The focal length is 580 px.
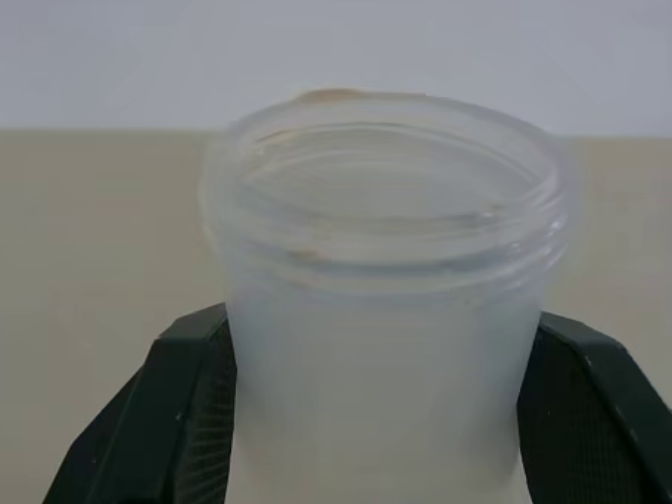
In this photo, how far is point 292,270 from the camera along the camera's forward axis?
0.245 feet

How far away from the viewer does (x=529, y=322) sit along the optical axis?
7.5 cm

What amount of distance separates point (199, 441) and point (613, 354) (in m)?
0.05

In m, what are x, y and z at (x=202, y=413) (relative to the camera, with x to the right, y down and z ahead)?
(-0.015, 0.019, 0.066)

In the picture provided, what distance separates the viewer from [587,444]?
6.6 cm

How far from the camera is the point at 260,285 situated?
2.92 inches

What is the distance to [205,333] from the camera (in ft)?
0.23

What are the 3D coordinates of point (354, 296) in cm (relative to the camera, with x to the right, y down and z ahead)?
(0.2, 0.6, 7.2)

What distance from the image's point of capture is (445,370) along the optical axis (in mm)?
75

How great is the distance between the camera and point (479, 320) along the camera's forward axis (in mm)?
73

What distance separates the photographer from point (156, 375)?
0.07 m

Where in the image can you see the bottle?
[382, 316]
